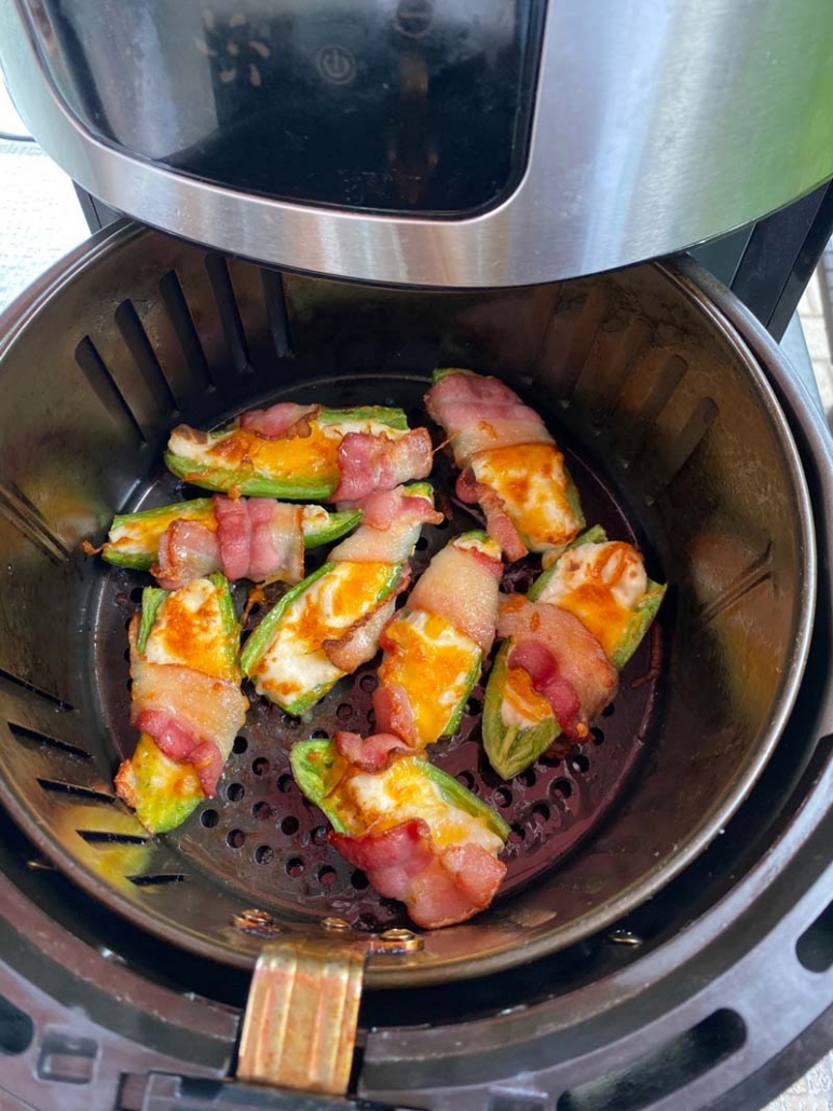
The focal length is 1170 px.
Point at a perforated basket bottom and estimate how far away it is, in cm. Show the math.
Pixel: (267, 791)
Edge pixels: (115, 760), (653, 707)
Span in the image = sqrt((653 - 115)^2 + (760 - 707)^2) = 541 px
True span ≈ 16.3 cm
Distance = focal length * true span / span in the image = 1170 * 16.3 / 541 = 35.3 cm
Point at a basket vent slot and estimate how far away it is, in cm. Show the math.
Pixel: (228, 311)
Edge pixels: (214, 255), (244, 372)
Span in the image = sqrt((244 - 214)^2 + (372 - 255)^2) = 121 px
True span ≈ 3.9 cm
Distance = focal length * true span / span in the image = 1170 * 3.9 / 121 = 37.7 cm
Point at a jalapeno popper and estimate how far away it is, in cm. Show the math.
Pixel: (222, 539)
Edge pixels: (84, 548), (360, 519)
Span in the image = sqrt((360 - 84)^2 + (548 - 519)^2) = 278 px
True span ≈ 8.8 cm
Distance = focal length * true span / span in the image = 1170 * 8.8 / 278 = 37.0 cm
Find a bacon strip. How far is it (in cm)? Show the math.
Pixel: (425, 872)
Edge pixels: (330, 840), (492, 895)
Span in the image = sqrt((492 - 330)^2 + (895 - 840)^2) = 171 px
True span ≈ 4.7 cm
Distance = focal length * true span / span in the image = 1170 * 4.7 / 171 = 32.2 cm
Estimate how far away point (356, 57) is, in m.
0.246
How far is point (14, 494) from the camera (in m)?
0.333
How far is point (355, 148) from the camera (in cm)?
25.7
